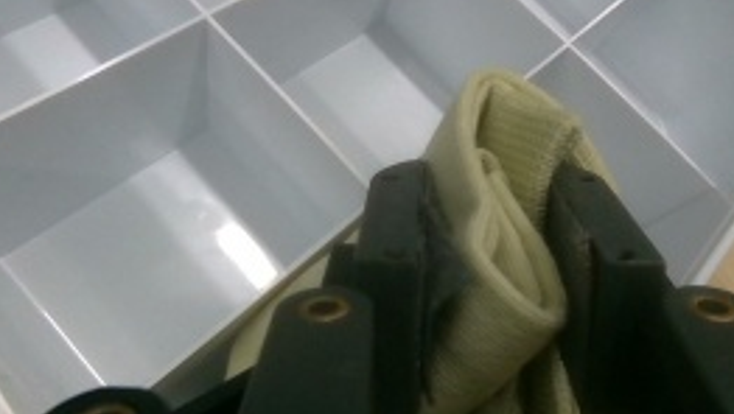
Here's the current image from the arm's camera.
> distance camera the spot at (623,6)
Estimated at 7.8 inches.
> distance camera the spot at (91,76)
Estimated at 5.6 inches.
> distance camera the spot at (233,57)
Estimated at 6.0 inches.
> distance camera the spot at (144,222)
Estimated at 7.3 inches.
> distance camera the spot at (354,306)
Estimated at 2.7 inches.
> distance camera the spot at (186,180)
Estimated at 7.5 inches.
